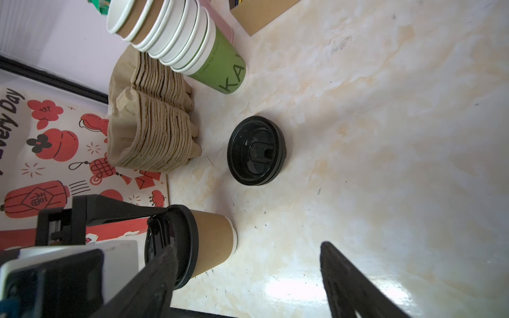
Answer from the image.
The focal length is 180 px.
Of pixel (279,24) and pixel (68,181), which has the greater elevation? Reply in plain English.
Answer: It's pixel (68,181).
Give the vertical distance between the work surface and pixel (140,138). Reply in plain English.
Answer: Its height is 12.6 centimeters.
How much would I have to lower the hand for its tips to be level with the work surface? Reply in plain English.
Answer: I'd estimate 14.8 centimeters.
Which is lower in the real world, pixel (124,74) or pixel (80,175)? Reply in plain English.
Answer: It's pixel (124,74).
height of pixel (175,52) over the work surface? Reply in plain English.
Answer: It's 13.0 centimeters up.
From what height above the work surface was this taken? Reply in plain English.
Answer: The camera is at 23.3 centimeters.
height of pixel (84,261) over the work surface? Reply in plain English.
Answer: It's 20.1 centimeters up.
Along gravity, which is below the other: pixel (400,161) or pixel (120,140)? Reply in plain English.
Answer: Pixel (400,161) is lower.
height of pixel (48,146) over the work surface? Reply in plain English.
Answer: Its height is 19.4 centimeters.
